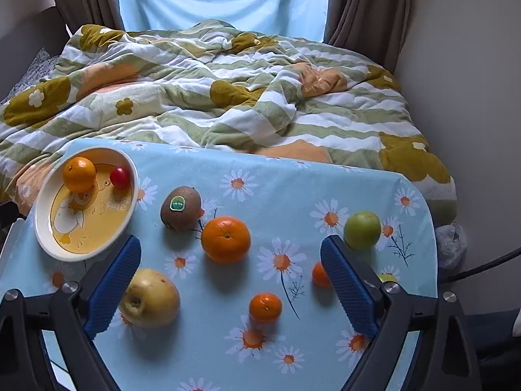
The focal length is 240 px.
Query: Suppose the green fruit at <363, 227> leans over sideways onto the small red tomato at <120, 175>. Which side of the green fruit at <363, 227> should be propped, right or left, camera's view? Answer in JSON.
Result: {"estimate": "left"}
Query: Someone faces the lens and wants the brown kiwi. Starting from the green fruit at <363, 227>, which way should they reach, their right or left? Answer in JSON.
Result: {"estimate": "right"}
